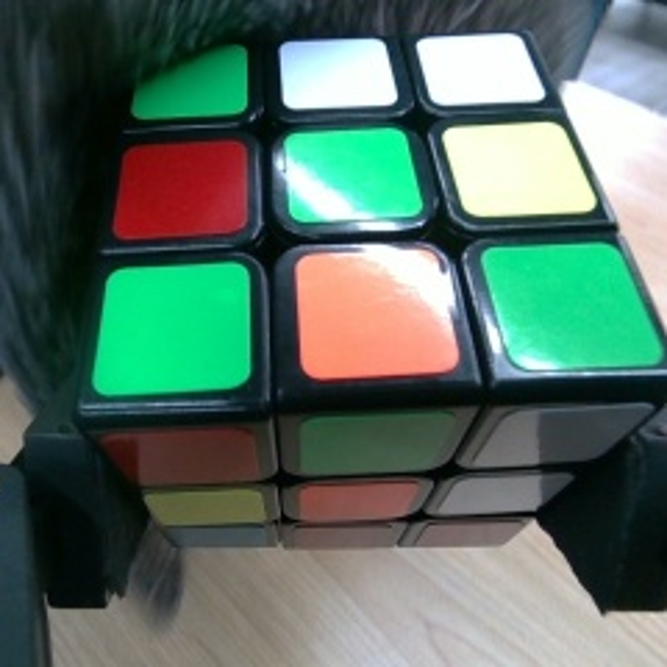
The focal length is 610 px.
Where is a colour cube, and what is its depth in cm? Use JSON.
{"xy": [379, 348], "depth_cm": 6.2}
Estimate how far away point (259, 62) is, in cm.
8.3
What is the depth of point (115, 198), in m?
0.073
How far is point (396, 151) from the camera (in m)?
0.075
